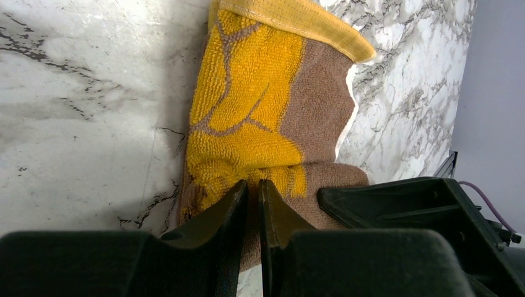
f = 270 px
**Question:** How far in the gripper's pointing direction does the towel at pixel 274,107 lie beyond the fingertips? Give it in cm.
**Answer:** 3.7

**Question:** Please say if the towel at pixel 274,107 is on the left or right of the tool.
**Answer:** right

